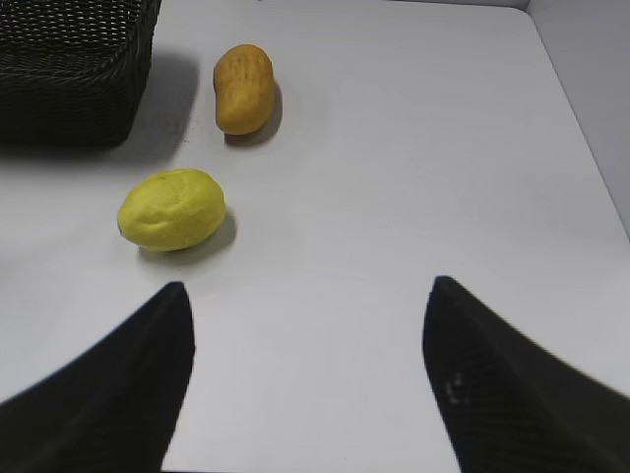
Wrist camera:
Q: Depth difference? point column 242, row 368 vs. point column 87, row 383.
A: About 269 mm.
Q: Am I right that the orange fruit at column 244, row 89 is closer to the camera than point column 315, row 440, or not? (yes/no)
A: No.
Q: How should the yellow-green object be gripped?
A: Close the fingers gently across its narrower side so that it isn't squashed or sent rolling.
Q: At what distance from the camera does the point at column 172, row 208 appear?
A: About 365 mm from the camera.
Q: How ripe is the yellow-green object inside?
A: I can't tell from a photo how ripe it is inside.
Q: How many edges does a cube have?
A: Twelve edges
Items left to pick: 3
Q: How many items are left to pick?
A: There are 3 items left to pick.
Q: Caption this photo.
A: Two fruit-like objects and a dark basket sit on a white table in front of a gripper.
